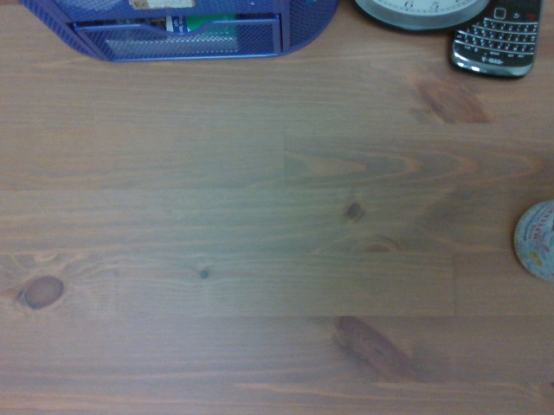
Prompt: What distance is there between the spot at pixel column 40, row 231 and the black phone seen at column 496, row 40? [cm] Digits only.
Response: 34.1

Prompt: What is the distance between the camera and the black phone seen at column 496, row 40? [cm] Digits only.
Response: 36.2

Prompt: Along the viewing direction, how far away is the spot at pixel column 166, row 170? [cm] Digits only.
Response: 37.1

